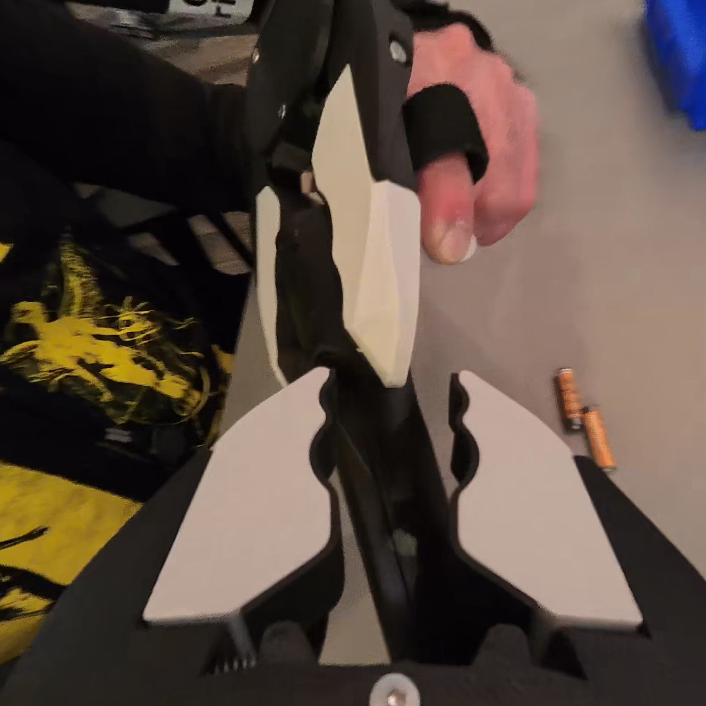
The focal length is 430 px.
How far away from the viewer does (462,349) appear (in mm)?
325

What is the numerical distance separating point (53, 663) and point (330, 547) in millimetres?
39

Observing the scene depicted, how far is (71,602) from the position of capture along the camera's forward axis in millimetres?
64

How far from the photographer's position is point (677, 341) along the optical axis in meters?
0.27

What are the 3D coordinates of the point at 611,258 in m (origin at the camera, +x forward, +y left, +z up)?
(0.320, -0.199, 0.071)

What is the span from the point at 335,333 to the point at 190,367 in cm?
26.9

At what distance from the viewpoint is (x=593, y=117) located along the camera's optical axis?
401mm

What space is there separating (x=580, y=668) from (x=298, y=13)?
19.0 cm

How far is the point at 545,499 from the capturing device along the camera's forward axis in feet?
0.25

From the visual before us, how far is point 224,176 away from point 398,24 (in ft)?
1.05

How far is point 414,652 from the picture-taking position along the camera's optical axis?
0.396 feet

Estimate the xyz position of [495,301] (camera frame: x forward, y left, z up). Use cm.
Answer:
(33.6, -11.4, 3.9)

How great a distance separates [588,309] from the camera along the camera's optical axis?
1.001 feet

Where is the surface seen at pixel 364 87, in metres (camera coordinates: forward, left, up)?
(0.128, -0.004, 0.072)

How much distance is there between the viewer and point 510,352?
0.31m

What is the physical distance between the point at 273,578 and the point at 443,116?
134mm

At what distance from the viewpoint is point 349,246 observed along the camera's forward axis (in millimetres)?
130
